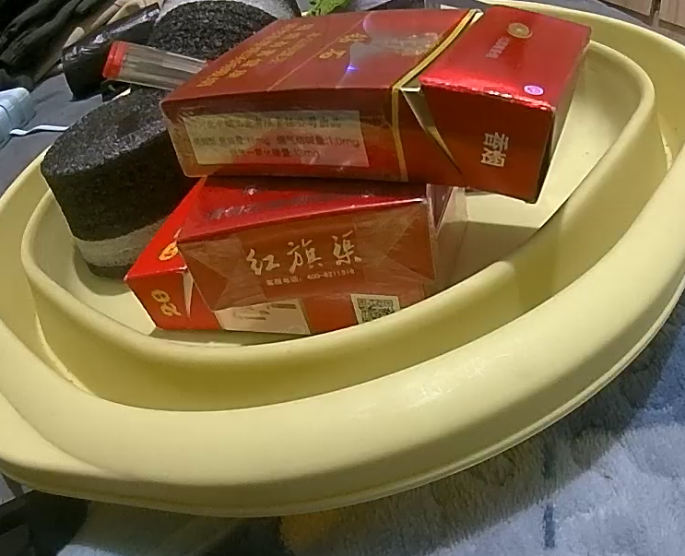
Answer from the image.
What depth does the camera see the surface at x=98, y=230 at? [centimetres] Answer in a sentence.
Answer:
From where the picture was taken, the surface at x=98, y=230 is about 18.5 centimetres away.
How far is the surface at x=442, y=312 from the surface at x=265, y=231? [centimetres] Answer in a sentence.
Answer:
The surface at x=442, y=312 and the surface at x=265, y=231 are 4.1 centimetres apart.
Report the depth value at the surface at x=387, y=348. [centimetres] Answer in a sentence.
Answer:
In this image, the depth of the surface at x=387, y=348 is roughly 10.5 centimetres.
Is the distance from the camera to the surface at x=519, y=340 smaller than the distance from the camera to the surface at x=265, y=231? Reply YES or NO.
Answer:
YES.
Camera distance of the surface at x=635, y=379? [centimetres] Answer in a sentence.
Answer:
The surface at x=635, y=379 sits 11.4 centimetres from the camera.
